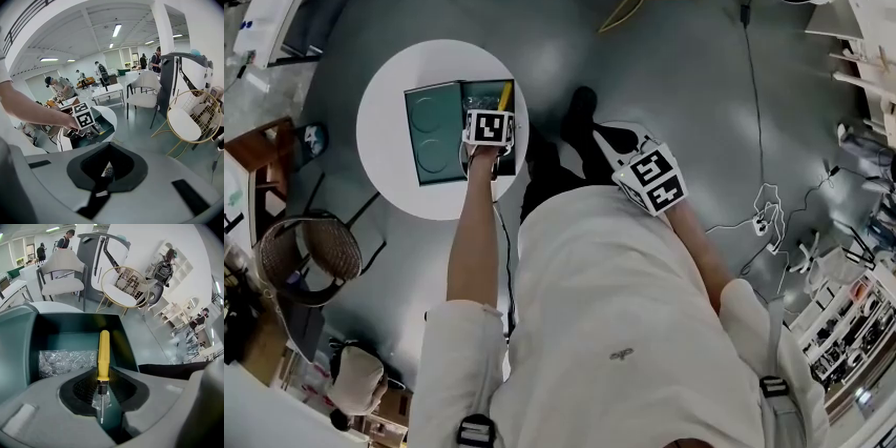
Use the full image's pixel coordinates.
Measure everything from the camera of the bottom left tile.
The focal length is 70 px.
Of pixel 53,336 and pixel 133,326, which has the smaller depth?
Pixel 53,336.
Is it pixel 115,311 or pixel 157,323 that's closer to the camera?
Pixel 115,311.
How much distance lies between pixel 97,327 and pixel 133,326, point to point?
Approx. 122.7 centimeters.
